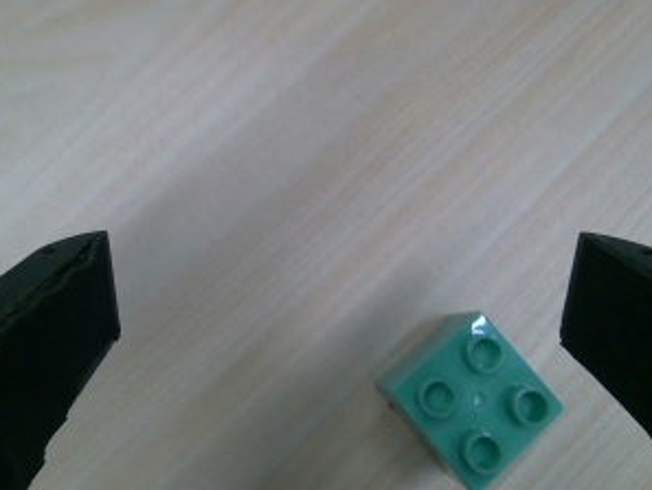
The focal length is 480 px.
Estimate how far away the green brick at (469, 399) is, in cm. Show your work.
Physical size ~ 3.2 cm
Opposite edges: (423, 440), (519, 356)
Size in pixels = sqrt((519 - 423)**2 + (440 - 356)**2) = 128 px
Distance = focal length * physical size / size in pixels = 480 * 3.2 / 128 = 12.0 cm
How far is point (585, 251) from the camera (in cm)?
8.8
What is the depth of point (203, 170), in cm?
14.7
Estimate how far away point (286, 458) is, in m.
0.129
